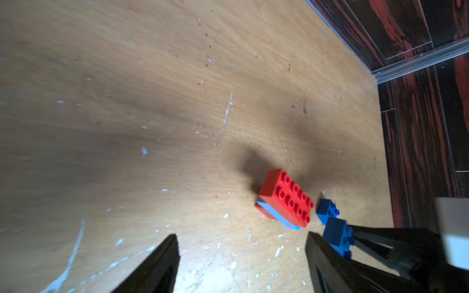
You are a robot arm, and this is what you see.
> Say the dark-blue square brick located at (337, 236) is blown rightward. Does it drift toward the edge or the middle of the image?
the edge
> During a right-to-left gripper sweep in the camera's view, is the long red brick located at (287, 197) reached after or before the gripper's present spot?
before
